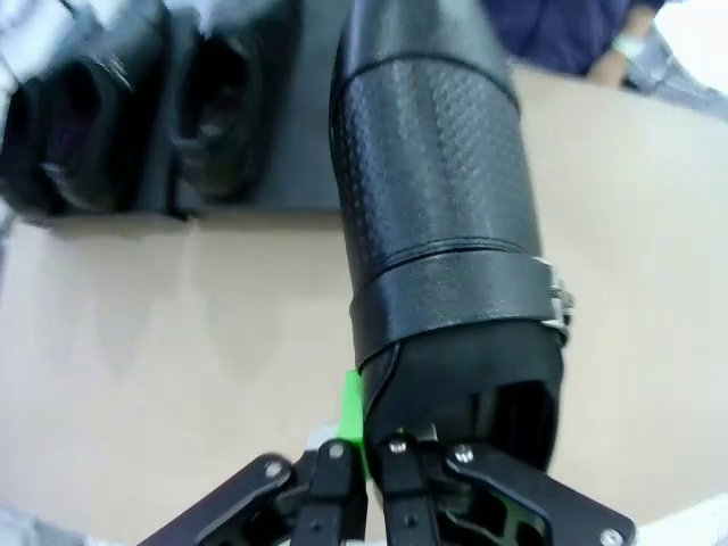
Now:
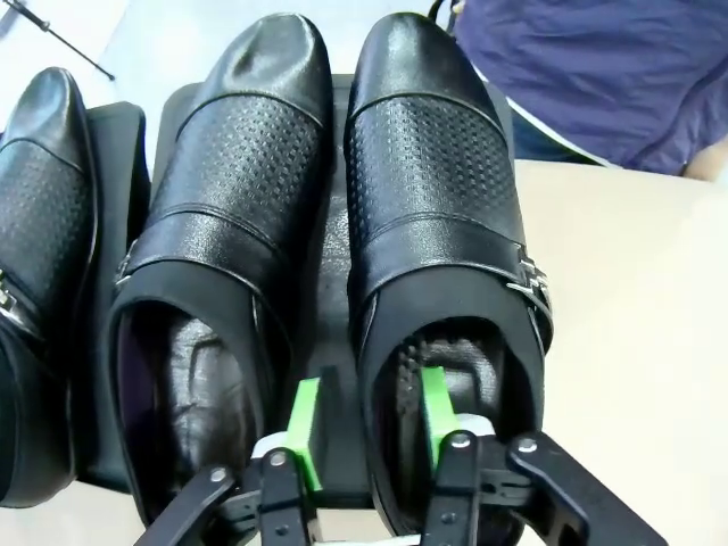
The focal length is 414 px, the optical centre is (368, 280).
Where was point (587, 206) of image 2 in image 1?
hidden
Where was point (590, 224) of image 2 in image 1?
hidden
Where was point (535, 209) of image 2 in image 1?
hidden
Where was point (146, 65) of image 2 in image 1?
hidden
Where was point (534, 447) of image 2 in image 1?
on the gripper
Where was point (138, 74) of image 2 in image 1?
hidden
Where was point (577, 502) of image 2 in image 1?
on the gripper
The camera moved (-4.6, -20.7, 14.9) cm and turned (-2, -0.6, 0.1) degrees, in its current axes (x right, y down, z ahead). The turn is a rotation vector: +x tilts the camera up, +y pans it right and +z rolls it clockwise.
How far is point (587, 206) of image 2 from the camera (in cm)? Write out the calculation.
In image 1: hidden, so can't triangulate
Depth ≈ 33.3 cm
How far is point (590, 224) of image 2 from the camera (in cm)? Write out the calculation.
In image 1: hidden, so can't triangulate
Depth ≈ 32.8 cm
